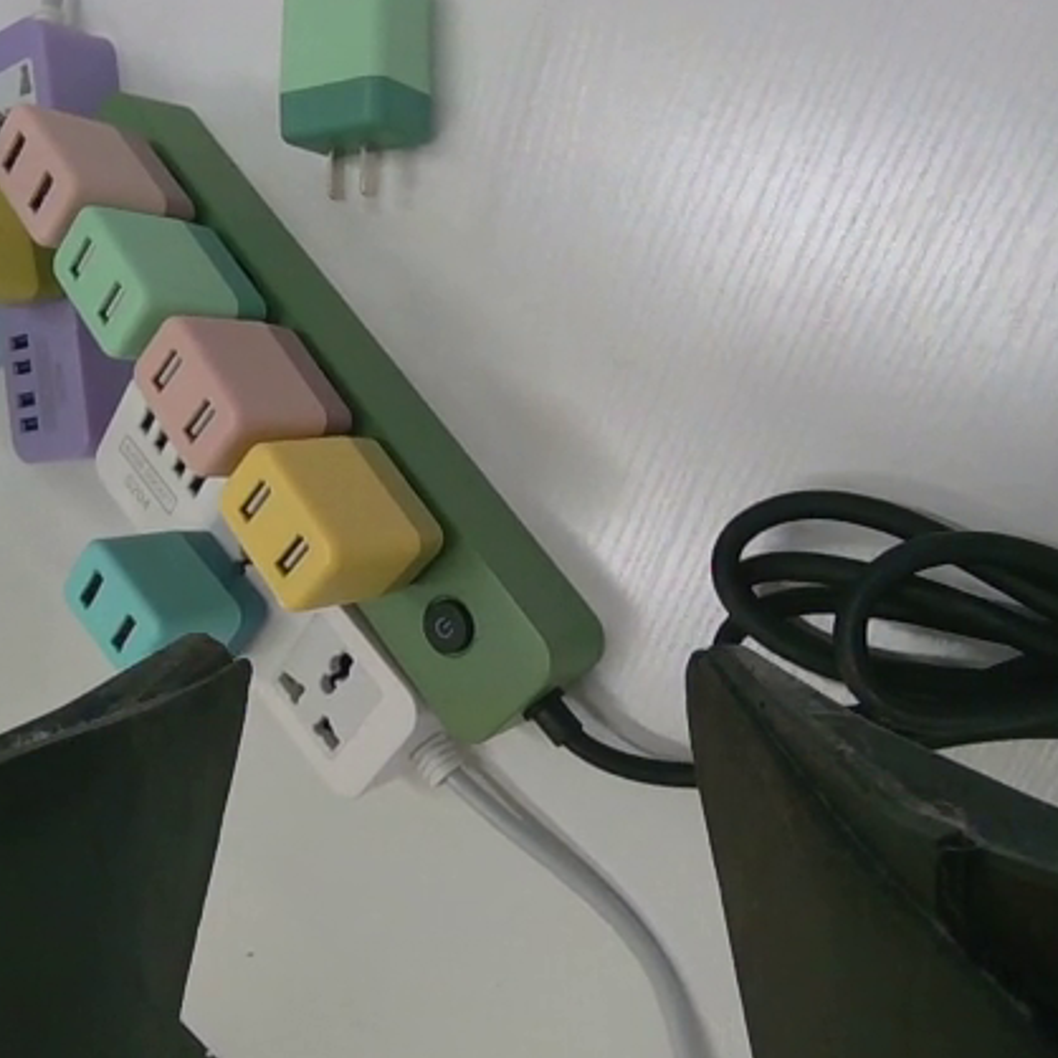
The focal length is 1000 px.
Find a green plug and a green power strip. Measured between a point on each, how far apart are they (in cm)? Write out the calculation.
Green plug: pixel (360, 18), depth ≈ 27.4 cm
Green power strip: pixel (489, 631), depth ≈ 27.2 cm
Offset across the image ≈ 17.3 cm
Depth offset = 27.4 - 27.2 = 0.2 cm
Straight-line distance = √(offset across the image² + depth offset²) = √(17.3² + 0.2²) = 17.3 cm
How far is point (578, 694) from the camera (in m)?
0.29
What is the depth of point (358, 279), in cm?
31.9
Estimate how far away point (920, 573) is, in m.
0.22
